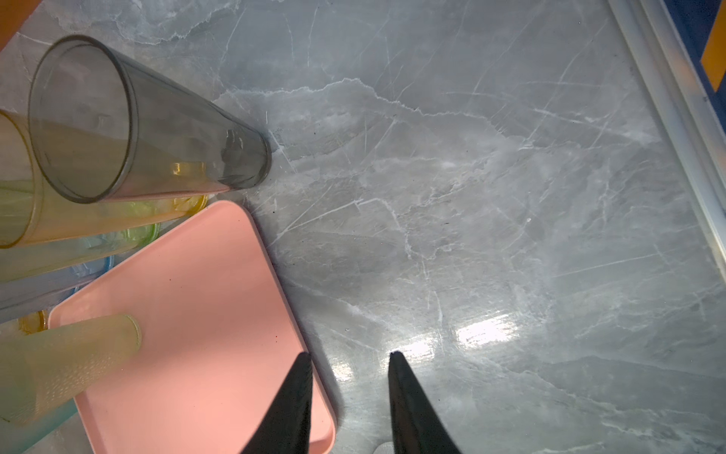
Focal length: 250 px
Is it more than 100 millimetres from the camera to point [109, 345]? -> yes
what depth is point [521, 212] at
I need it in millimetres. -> It's 207 millimetres away.
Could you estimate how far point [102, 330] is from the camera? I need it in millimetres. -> About 296 millimetres from the camera.
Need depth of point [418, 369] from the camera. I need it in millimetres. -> Depth: 239 millimetres.
